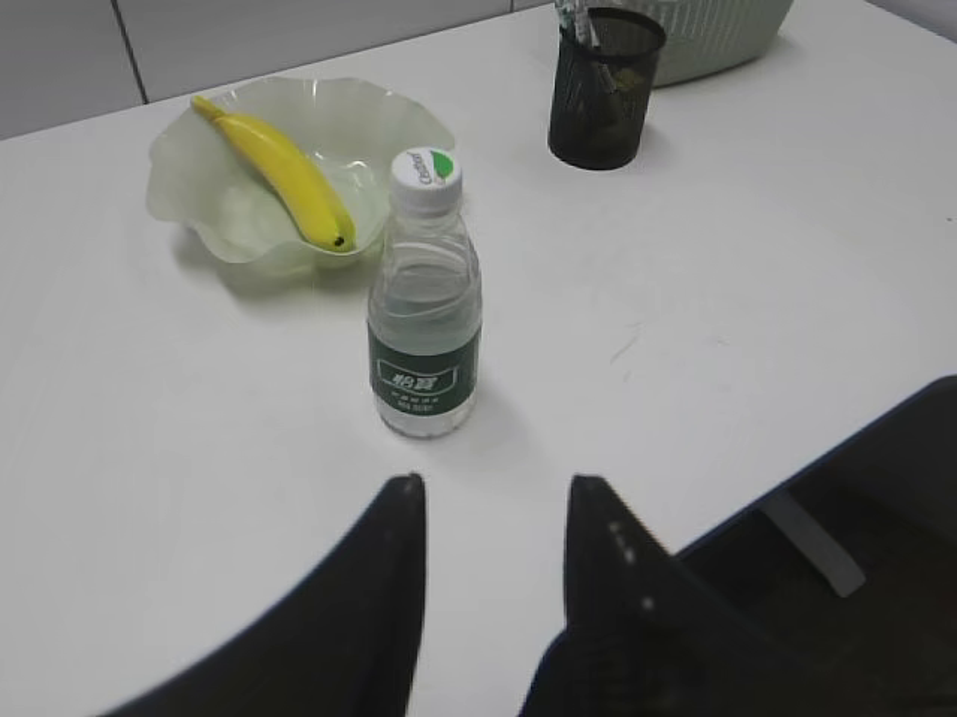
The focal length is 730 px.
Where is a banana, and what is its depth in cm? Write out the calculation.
Location: (317, 209)
Endpoints: (267, 178), (300, 150)
Apparent size = sqrt((300 - 267)^2 + (178 - 150)^2) = 43 px
Physical size ≈ 3.1 cm
Depth = focal length * physical size / apparent size = 730 * 3.1 / 43 = 52.6 cm
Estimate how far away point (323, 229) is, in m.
0.465
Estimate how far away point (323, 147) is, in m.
0.592
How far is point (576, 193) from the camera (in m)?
0.584
